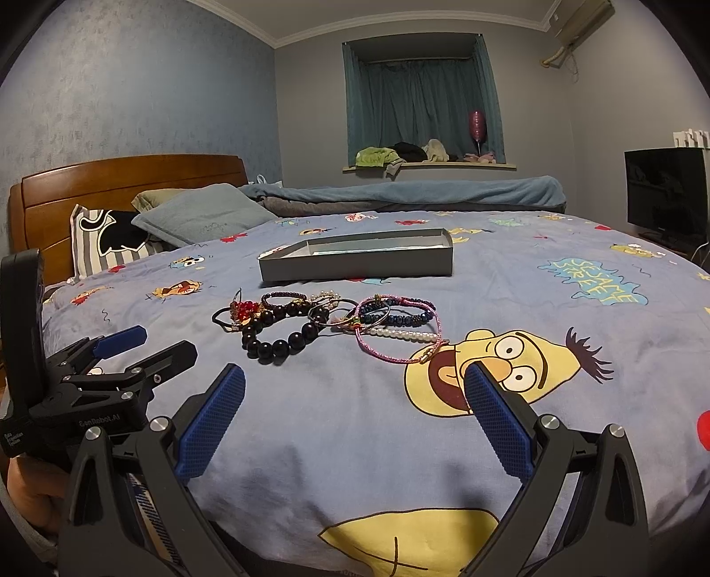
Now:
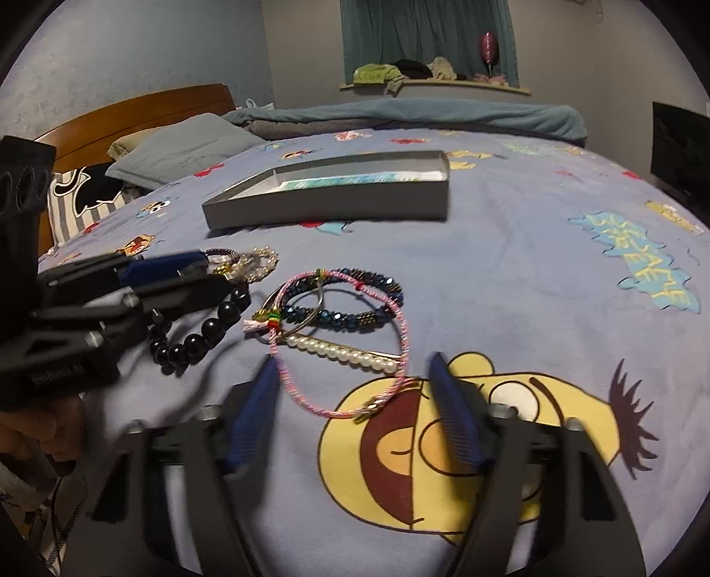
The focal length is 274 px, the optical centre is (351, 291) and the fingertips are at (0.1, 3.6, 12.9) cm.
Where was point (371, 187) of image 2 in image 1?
[393, 252]
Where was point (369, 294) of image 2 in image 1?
[415, 307]
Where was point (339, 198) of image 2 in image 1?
[368, 262]
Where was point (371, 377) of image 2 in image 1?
[425, 345]
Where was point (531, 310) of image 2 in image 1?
[512, 310]
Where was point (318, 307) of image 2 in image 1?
[387, 313]
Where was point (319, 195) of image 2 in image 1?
[354, 259]
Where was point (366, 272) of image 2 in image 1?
[410, 298]
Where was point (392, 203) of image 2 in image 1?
[412, 264]
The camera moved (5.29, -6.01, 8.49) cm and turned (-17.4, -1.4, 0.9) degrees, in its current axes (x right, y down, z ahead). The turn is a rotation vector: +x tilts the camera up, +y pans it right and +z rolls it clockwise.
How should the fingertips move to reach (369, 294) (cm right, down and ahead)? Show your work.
Match in image 1: (415, 307)
Lens distortion: small
With the camera's turn undone = (415, 307) rotated by (17.4, 1.4, -0.9) degrees = (424, 221)
Parallax in y = 221 - 294 = -73 px
Pixels from centre = 221 - 291 = -70 px
Depth = (focal length * move down - pixels from centre * move ahead) / parallax = (274 * (-6.01) - (-70) * 8.49) / (-73) = (-1646.74 - (-594.3)) / (-73) = -1052.44 / (-73) = 14.4 cm
Right of the camera = (x - centre x) * depth / focal length = (369 - 351) * 14.4 / 274 = 0.9 cm
Down from the camera = (y - centre y) * depth / focal length = (294 - 291) * 14.4 / 274 = 0.2 cm
Offset = (right, down, depth) - fingertips = (0.9, 0.2, 14.4) - (0.1, 3.6, 12.9) = (0.8, -3.4, 1.5) cm
Between the fingers? no
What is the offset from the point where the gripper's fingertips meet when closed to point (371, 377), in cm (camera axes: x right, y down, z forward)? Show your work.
Match in image 1: (425, 345)
Lens distortion: small
With the camera's turn undone = (425, 345) rotated by (17.4, 1.4, -0.9) degrees = (431, 260)
Parallax in y = 260 - 377 = -117 px
Pixels from centre = 260 - 291 = -31 px
Depth = (focal length * move down - pixels from centre * move ahead) / parallax = (274 * (-6.01) - (-31) * 8.49) / (-117) = (-1646.74 - (-263.19)) / (-117) = -1383.55 / (-117) = 11.8 cm
Right of the camera ≈ 0.9 cm
Down from the camera ≈ 3.9 cm
Offset = (right, down, depth) - fingertips = (0.9, 3.9, 11.8) - (0.1, 3.6, 12.9) = (0.8, 0.3, -1.1) cm
Between the fingers? yes
